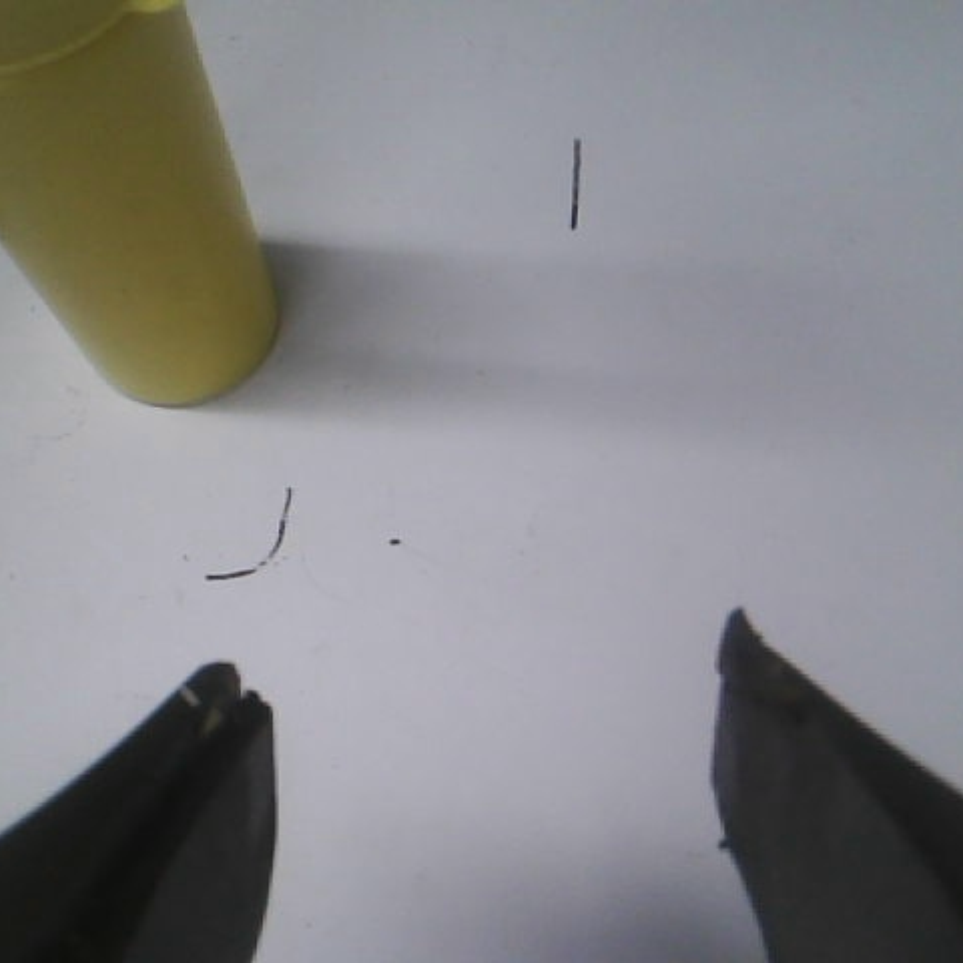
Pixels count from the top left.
Input: Which side of the fingers is the yellow bottle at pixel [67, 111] on, and how far over? No need to be exact. Use a full sentence.
Output: The lateral shift required before the jaws line up with the yellow bottle is 3 in left.
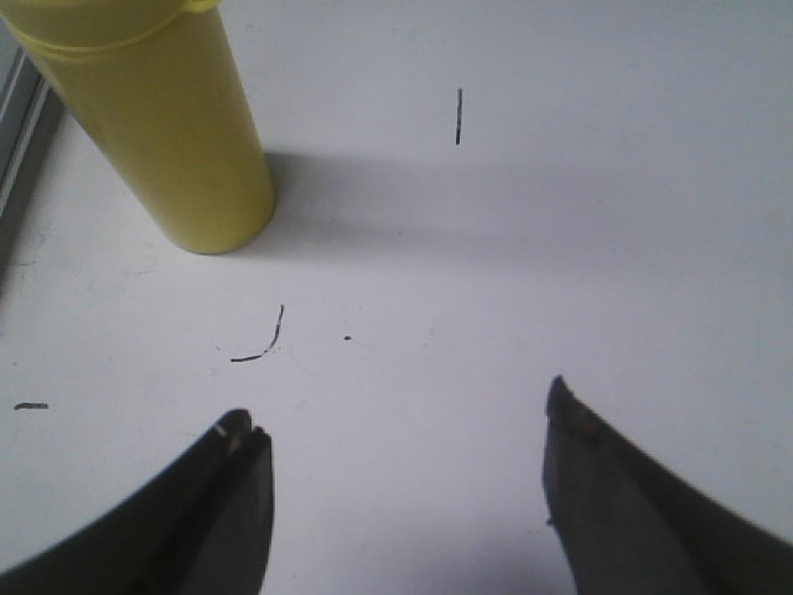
Input: Which side of the fingers is the yellow bottle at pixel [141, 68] on, and how far over? No need to be exact. Use a full sentence.
Output: The lateral shift required before the jaws line up with the yellow bottle is 3 in left.
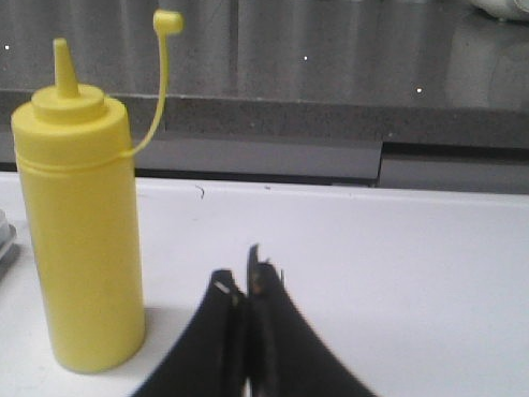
Input: Which side of the fingers is the yellow squeeze bottle on, and how far over? No need to be exact. Use a full sentence.
Output: The lateral shift required before the jaws line up with the yellow squeeze bottle is 3 in left.
